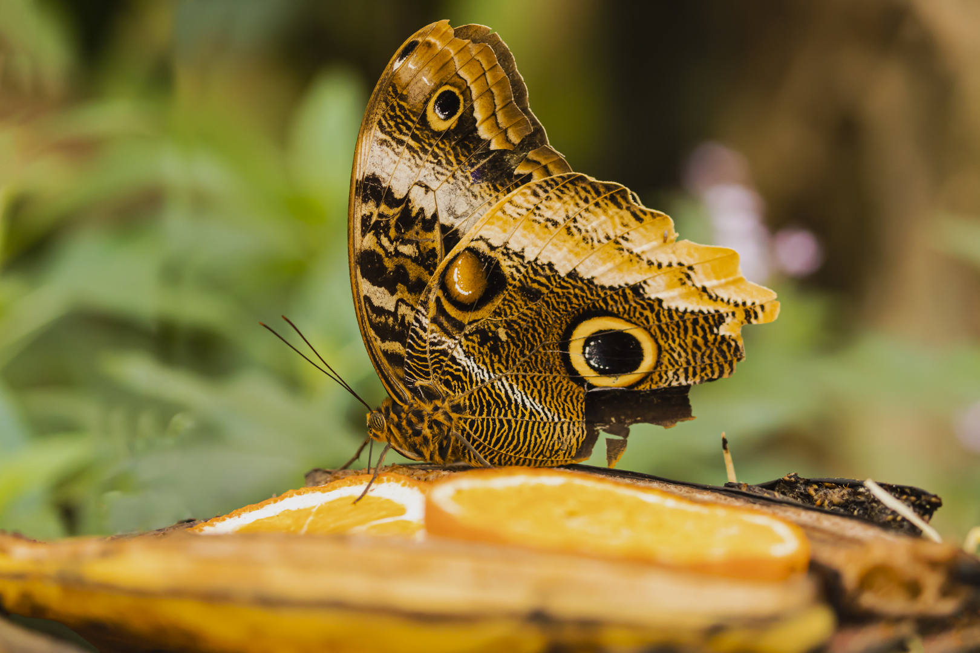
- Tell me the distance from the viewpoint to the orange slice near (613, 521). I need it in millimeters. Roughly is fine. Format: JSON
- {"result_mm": 157}
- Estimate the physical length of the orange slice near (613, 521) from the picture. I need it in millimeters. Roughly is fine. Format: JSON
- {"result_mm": 68}
